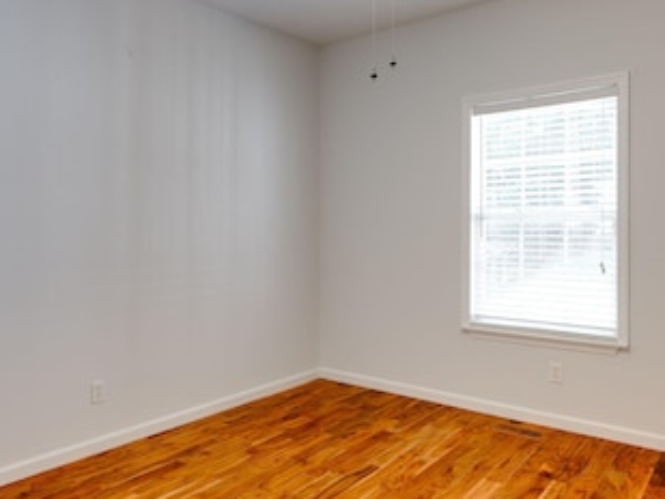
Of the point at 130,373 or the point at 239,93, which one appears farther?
the point at 239,93

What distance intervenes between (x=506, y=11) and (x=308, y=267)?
226 cm

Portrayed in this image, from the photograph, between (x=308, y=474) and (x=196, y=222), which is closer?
(x=308, y=474)

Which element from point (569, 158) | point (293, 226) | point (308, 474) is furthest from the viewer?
point (293, 226)

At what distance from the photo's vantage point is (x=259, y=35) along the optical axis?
13.6 ft

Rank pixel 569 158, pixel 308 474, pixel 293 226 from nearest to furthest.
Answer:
pixel 308 474 < pixel 569 158 < pixel 293 226

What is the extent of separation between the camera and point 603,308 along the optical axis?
3.39m

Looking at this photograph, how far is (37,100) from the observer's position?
2.89 meters

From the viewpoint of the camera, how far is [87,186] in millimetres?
3105

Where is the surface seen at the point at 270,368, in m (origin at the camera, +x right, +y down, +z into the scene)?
(-0.46, 0.86, 4.25)

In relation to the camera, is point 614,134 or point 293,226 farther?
point 293,226

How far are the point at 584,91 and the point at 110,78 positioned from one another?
2674mm

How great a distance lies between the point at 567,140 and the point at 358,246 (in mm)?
1637

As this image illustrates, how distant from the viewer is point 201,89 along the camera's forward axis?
3729 millimetres

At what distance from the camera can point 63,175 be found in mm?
3000

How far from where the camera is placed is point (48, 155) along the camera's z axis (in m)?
2.94

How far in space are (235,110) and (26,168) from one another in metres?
1.51

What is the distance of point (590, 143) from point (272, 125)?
6.96 ft

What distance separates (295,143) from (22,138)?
2049 mm

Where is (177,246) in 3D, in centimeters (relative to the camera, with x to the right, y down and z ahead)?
(-96, -2, 360)

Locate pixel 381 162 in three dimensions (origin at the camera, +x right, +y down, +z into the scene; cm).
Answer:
(36, -64, 429)

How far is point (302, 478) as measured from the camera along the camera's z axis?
2.84m

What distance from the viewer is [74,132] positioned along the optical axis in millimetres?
3048
